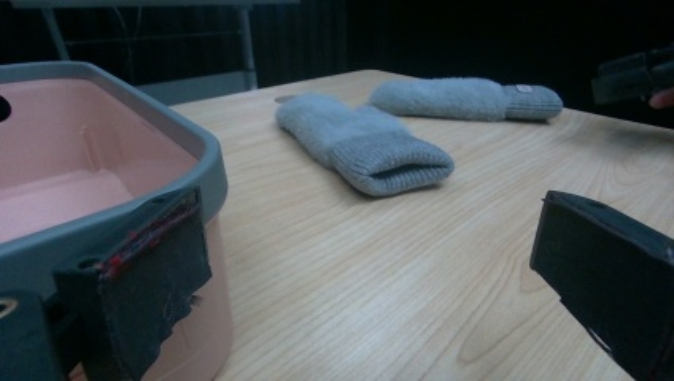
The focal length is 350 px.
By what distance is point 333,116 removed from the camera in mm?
337

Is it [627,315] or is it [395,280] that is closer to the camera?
[627,315]

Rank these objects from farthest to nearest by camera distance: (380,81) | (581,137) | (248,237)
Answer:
(380,81), (581,137), (248,237)

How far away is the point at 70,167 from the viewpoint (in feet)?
0.934

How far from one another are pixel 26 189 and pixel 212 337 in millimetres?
246

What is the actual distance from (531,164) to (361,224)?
0.185 m

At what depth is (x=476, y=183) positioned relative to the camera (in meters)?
0.280

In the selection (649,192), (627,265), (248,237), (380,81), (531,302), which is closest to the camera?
(627,265)

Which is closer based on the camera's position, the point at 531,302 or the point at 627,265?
the point at 627,265

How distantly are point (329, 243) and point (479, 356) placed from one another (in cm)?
10.1

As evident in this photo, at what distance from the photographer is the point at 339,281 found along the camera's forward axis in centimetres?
18.4

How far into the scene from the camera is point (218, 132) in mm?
386

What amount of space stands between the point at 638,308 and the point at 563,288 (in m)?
0.017

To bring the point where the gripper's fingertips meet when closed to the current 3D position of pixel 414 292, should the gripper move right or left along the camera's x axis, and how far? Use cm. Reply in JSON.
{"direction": "right", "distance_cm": 3.0}

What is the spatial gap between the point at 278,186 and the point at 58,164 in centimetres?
18.2

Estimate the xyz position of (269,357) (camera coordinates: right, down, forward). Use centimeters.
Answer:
(-2.9, 7.1, 14.5)

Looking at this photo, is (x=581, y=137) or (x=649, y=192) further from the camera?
(x=581, y=137)

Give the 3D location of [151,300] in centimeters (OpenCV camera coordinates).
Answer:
(-3.4, 2.0, 6.3)

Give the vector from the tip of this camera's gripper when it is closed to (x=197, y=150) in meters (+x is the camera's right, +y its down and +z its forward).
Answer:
(-0.060, -0.022, 0.011)

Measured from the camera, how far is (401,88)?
430mm

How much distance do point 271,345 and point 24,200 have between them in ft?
0.771

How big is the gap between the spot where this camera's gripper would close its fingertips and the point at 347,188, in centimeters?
16.1

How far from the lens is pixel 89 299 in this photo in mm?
52

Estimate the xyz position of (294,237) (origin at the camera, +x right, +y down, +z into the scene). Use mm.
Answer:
(-27, 29, 218)

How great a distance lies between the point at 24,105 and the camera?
0.254 m

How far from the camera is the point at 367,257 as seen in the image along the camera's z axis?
0.659 feet

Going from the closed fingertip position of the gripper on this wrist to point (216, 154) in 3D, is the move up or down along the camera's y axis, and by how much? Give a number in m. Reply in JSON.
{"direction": "up", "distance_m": 0.019}
